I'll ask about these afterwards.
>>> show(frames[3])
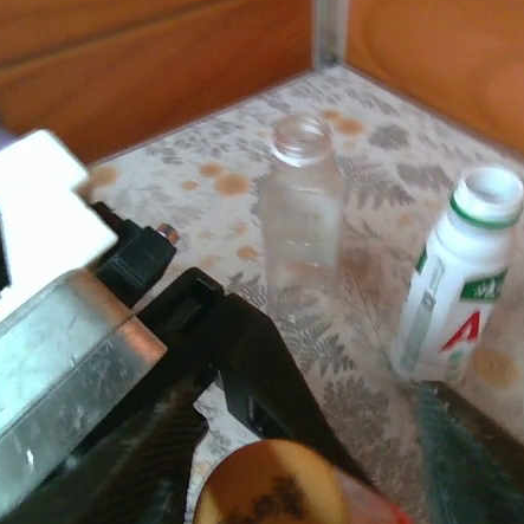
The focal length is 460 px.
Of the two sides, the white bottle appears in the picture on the right.
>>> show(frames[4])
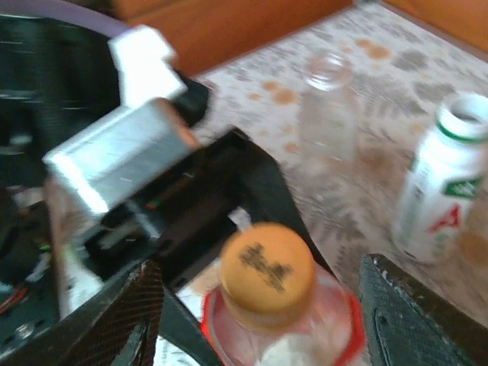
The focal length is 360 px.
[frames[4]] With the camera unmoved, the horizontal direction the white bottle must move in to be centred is left.
